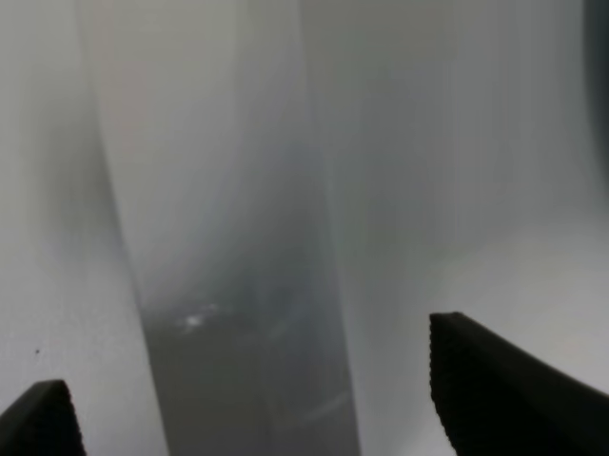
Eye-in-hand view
Q1. What's the range from the camera to the spot at (531,99)?
A1. ~17.3 cm.

Q2. what is distance of the spot at (192,111) to the camera
A2. ~16.5 cm.

Q3. Estimate how far from the lens the spot at (135,351) is.
A3. ~17.4 cm.

Q4. Find the real distance, not the image one, between the spot at (22,218) and the spot at (531,99).
A4. ~15.2 cm.

Q5. What depth would a depth sensor at the camera report for the spot at (156,104)?
A5. ~16.4 cm.

Q6. what depth is the spot at (22,218) at
A6. ~16.3 cm.

Q7. How far off is the spot at (203,371) from whoever took this picture?
A7. ~17.8 cm.

